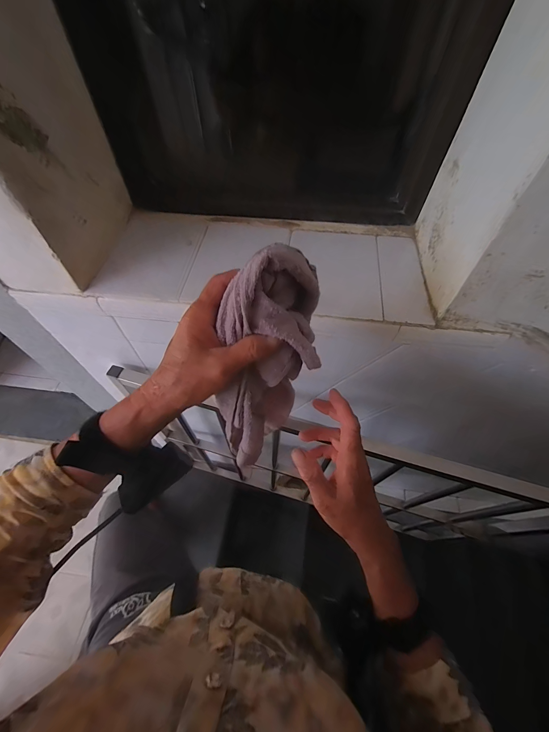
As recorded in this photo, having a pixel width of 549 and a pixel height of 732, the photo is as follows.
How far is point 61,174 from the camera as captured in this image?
1.312ft

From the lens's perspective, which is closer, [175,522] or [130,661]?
[130,661]

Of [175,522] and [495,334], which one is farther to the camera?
[175,522]

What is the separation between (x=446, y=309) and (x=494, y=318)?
68 mm

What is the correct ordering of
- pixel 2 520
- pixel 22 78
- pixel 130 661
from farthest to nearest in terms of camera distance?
1. pixel 22 78
2. pixel 2 520
3. pixel 130 661

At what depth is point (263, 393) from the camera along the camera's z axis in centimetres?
29.5

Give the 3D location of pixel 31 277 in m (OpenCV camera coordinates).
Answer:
(-0.366, -0.133, 0.448)

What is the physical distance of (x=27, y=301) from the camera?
48.2cm

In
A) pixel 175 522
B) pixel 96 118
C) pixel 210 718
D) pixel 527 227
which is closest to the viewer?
pixel 210 718

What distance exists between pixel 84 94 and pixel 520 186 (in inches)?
22.15

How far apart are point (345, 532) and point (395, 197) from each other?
0.515 m

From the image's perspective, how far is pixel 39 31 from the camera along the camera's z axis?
1.151ft

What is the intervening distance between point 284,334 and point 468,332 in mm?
323

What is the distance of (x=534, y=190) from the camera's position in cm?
27.5

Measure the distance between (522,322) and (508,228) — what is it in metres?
0.160

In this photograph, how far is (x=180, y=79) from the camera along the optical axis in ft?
5.250

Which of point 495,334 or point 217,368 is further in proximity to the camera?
point 495,334

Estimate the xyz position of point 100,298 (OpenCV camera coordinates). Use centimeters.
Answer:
(-26.9, -10.5, 46.1)

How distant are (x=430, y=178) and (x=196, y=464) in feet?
3.651

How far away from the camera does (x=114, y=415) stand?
254mm

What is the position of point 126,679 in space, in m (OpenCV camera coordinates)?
(-0.100, 0.213, 0.203)

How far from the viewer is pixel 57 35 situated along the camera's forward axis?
37.3 cm

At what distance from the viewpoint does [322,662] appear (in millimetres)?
365
